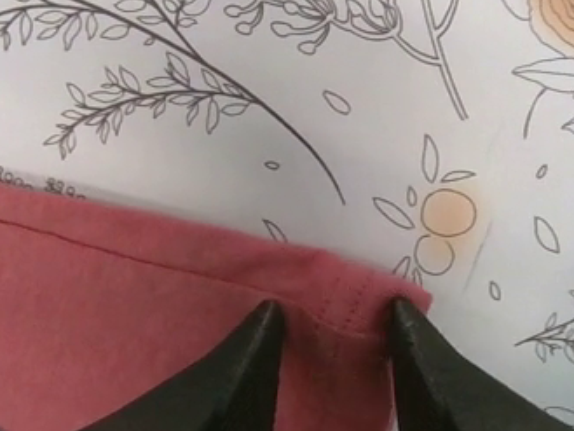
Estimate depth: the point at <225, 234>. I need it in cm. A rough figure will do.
The camera is 15 centimeters from the point at <225, 234>.
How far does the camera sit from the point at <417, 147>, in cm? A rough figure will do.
Depth: 15 centimeters.
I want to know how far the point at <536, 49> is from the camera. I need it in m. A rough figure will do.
Depth: 0.15 meters.
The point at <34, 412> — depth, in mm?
Somewhere near 153 millimeters.
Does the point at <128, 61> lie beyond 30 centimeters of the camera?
No.
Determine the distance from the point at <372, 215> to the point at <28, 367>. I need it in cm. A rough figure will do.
I'd say 8 centimeters.
